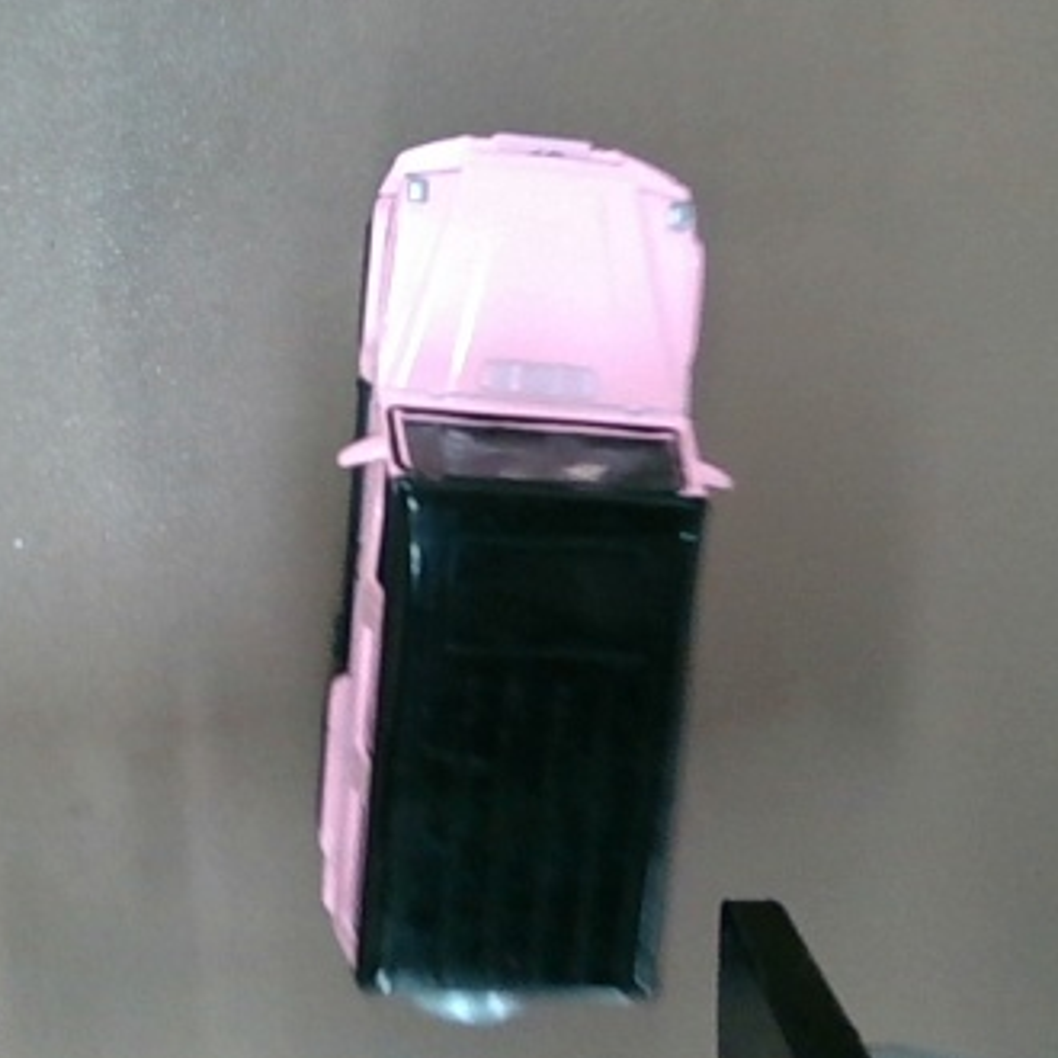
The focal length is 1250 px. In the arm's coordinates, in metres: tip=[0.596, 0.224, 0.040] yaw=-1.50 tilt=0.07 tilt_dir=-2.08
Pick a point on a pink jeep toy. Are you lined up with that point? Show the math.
Pink jeep toy: at (533, 479)
Spot straight below the gripper: (355, 922)
Error right in the image ≈ 0.023 m
Error up in the image ≈ 0.061 m
Image right, in the arm's axes = (cos(yaw), sin(yaw)) = (cos(-1.50), sin(-1.50)) = (0.071, -0.997)
Image up, in the arm's axes = (-sin(yaw), cos(yaw)) = (0.997, 0.071)
Move = error right × image right + error up × image up = 0.023 × (0.071, -0.997) + 0.061 × (0.997, 0.071) = (0.062, -0.019) m
Target = tip + move = (0.596, 0.224) + (0.062, -0.019) = (0.658, 0.205) m
Length of the move = √(0.062² + (-0.019)²) = 0.065 m
Lined up (within 0.02 m)? 0.065 ≥ 0.02, so no
